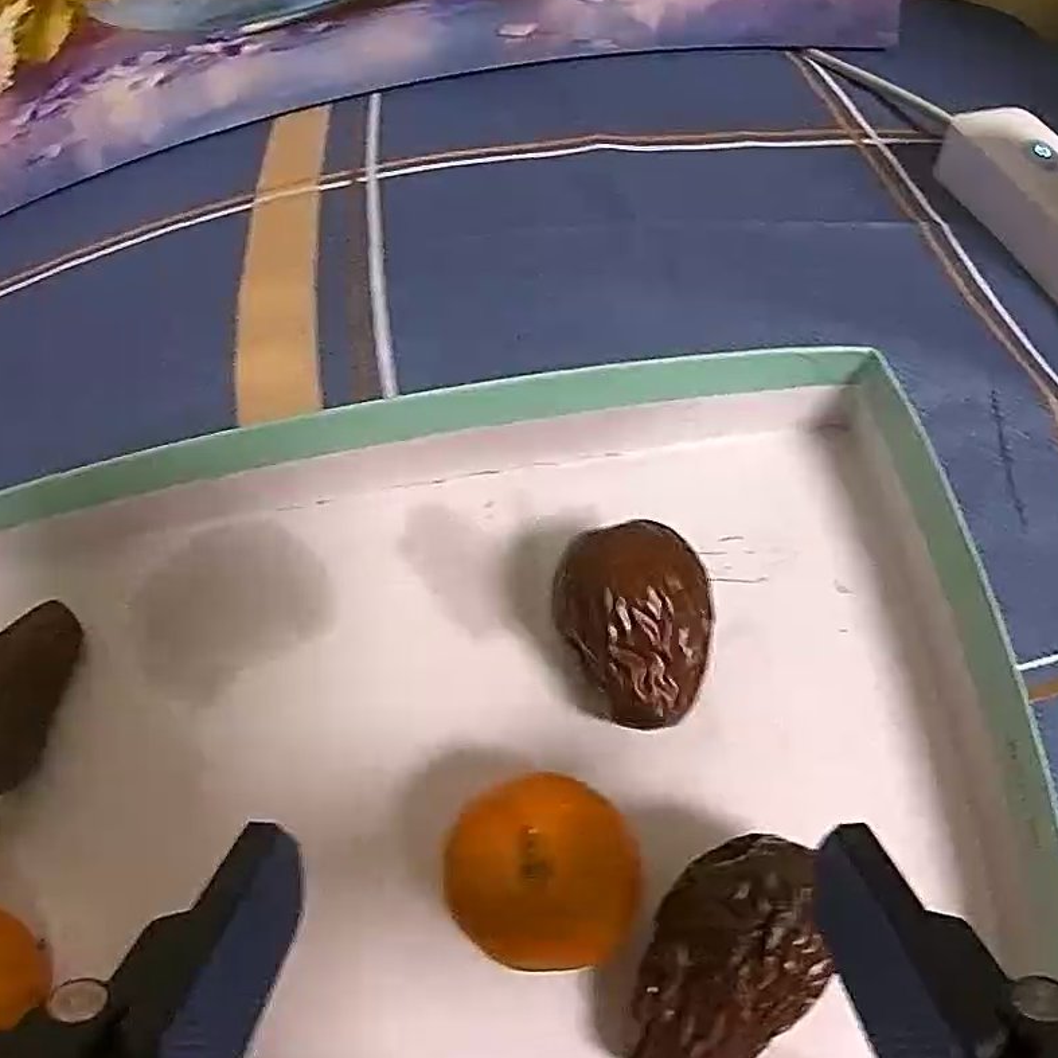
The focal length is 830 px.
The small orange @ (543, 869) is approximately 3.7 cm in width.
Looking at the small orange @ (543, 869) and the white tray @ (320, 644), the camera sits closer to the small orange.
